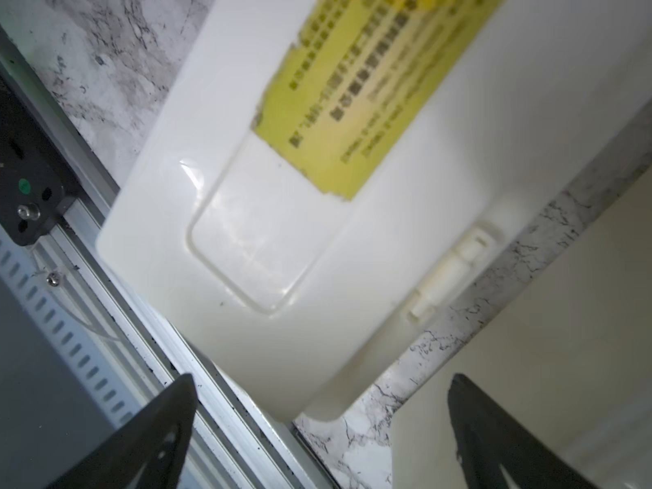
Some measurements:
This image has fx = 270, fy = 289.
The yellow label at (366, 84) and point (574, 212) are 14.6 cm apart.
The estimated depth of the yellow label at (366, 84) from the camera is 5.8 cm.
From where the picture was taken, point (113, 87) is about 17.6 cm away.
